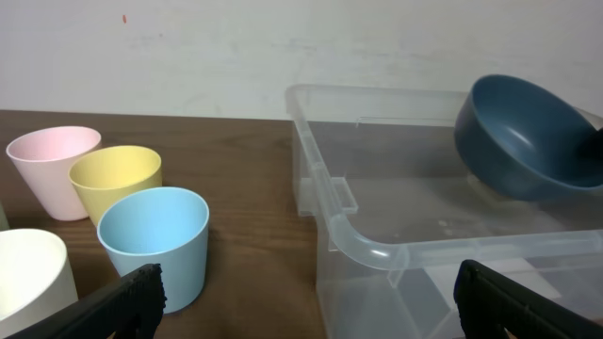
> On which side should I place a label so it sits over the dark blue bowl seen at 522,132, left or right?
Right.
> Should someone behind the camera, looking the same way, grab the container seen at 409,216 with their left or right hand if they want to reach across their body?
Left.
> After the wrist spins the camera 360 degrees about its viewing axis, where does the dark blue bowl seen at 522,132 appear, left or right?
Right.
